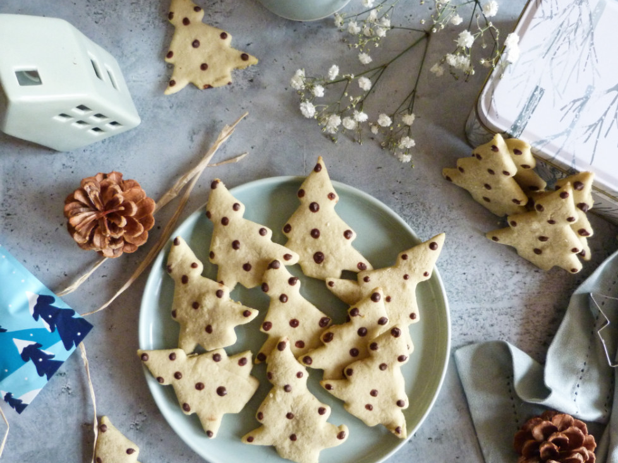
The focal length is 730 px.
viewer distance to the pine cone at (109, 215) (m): 0.47
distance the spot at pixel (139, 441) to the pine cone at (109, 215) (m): 0.16
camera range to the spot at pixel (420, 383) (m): 0.51
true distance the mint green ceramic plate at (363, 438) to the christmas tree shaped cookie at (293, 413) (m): 0.05
